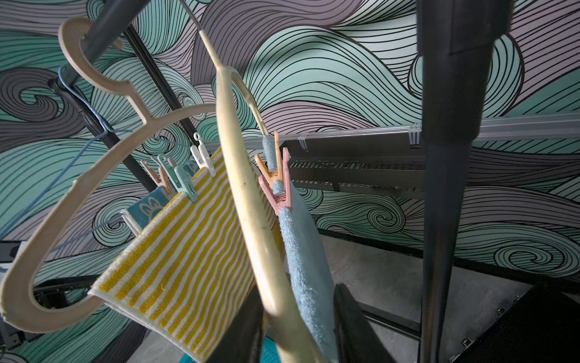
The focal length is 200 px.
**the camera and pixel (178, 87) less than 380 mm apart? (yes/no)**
no

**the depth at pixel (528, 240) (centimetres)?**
47.3 cm

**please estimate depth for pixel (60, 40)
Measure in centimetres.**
19.5 cm

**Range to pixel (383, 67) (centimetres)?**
40.8 cm

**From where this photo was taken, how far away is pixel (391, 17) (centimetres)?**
35.7 cm

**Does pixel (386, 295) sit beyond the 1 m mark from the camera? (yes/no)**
no

